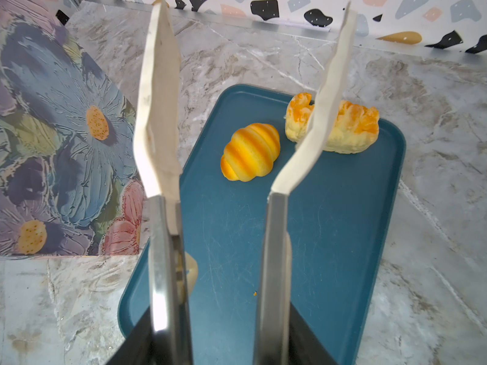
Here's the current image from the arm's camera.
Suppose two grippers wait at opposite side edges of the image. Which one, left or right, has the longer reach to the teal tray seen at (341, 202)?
Left.
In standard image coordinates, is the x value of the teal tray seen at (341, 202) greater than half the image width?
Yes.
